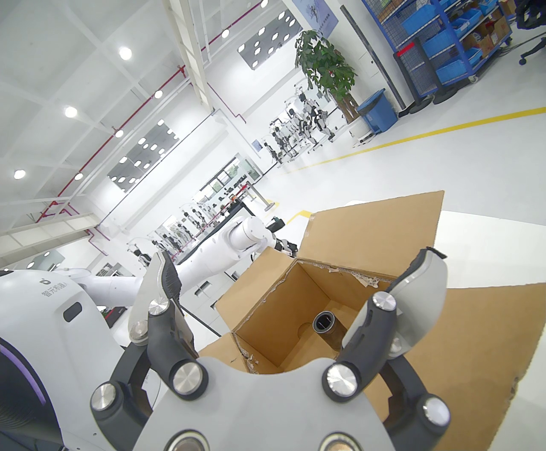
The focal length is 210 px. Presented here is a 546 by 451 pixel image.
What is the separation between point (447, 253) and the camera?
430 mm

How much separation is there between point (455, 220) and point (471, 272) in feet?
0.54

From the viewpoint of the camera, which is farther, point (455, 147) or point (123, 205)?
point (123, 205)

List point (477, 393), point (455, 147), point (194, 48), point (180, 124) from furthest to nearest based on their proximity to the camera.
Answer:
point (180, 124) > point (194, 48) > point (455, 147) > point (477, 393)

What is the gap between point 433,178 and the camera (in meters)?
1.67

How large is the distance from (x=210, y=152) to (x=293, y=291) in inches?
241.05

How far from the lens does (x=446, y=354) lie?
0.897 ft

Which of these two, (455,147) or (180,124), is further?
(180,124)

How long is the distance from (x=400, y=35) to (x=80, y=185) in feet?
24.68

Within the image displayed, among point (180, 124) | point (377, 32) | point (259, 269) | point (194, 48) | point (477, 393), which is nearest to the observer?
point (477, 393)

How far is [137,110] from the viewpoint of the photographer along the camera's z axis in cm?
528.4

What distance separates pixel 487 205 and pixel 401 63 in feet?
8.27

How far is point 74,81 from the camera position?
3.37m

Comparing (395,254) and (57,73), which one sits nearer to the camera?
(395,254)

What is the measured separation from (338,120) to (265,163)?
7.463 feet

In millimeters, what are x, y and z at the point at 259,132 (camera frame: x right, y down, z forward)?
(-308, -2575, 5950)

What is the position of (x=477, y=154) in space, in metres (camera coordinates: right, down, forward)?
(1.570, -0.517, 1.486)

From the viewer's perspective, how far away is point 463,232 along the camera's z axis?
1.438ft

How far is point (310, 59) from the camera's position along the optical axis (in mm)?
2549

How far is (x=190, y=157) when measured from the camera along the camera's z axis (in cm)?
588.9

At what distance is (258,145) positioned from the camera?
598.4 centimetres

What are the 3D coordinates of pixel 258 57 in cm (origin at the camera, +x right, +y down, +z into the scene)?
(-33.5, -461.3, 566.2)

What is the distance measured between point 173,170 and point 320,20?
16.130ft
